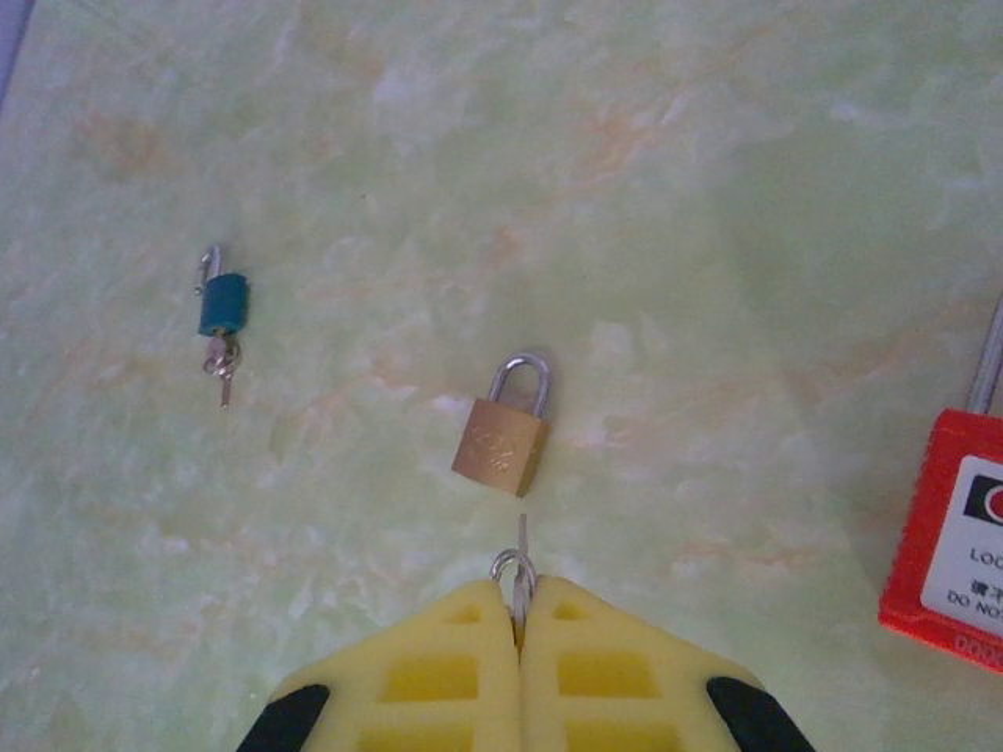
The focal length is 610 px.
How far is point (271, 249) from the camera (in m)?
0.280
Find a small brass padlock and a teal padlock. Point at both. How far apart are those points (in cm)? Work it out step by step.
Small brass padlock: at (503, 433), depth ≈ 18.3 cm
Teal padlock: at (221, 303), depth ≈ 27.4 cm
Gap in the image plane ≈ 13.7 cm
Depth gap = 27.4 − 18.3 = 9.1 cm
Total distance = √(gap in the image plane² + depth gap²) = √(13.7² + 9.1²) = 16.4 cm
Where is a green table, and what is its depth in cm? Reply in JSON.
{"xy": [753, 188], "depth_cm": 17.0}
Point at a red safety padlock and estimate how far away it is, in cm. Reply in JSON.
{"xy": [956, 533], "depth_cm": 11.4}
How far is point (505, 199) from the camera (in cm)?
21.6
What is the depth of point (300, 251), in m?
0.268
